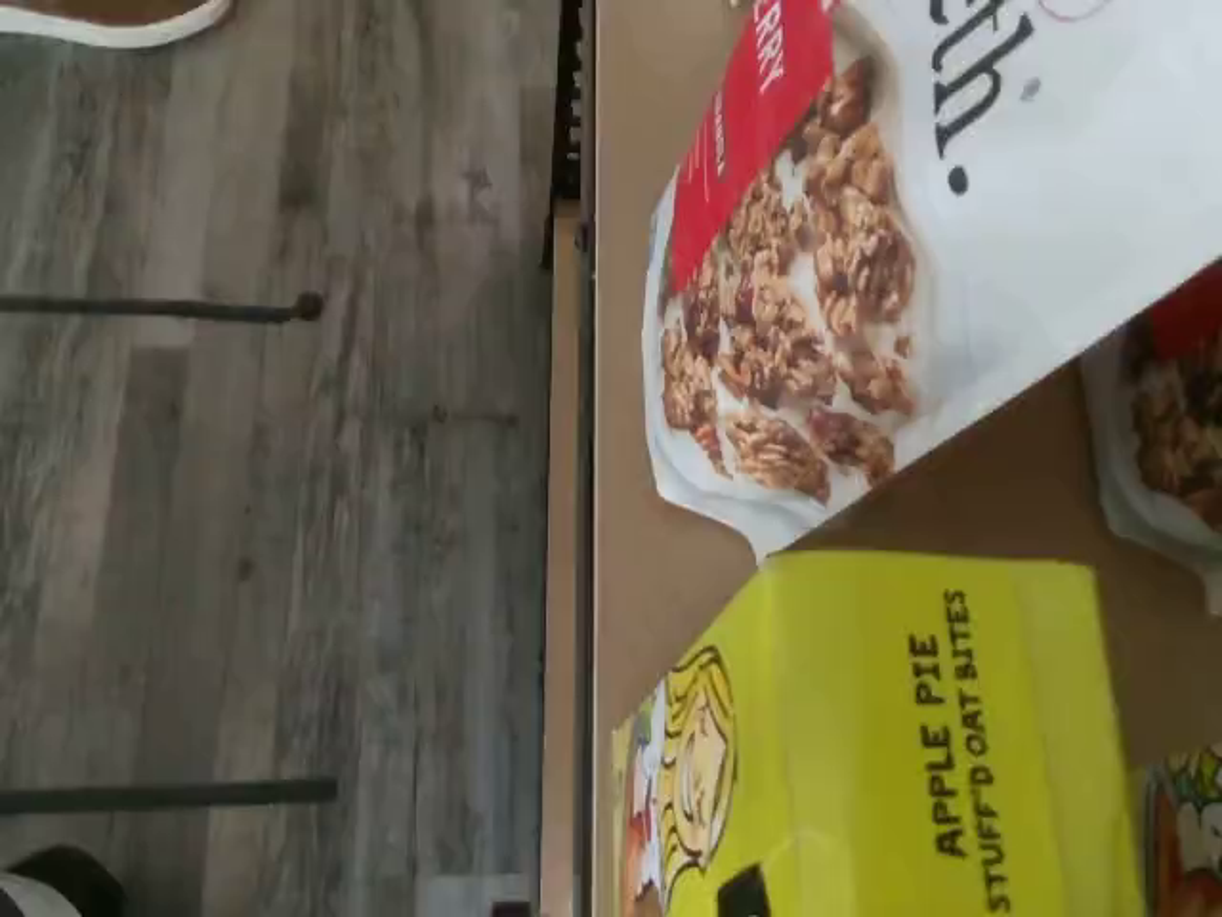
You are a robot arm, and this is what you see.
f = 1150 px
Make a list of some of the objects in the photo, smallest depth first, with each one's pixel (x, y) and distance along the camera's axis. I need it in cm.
1. yellow snack box: [854, 734], 15.0 cm
2. white granola bag: [886, 222], 20.9 cm
3. white granola bag: [1154, 386], 31.2 cm
4. black metal rod: [308, 789], 97.7 cm
5. black metal rod: [308, 306], 115.2 cm

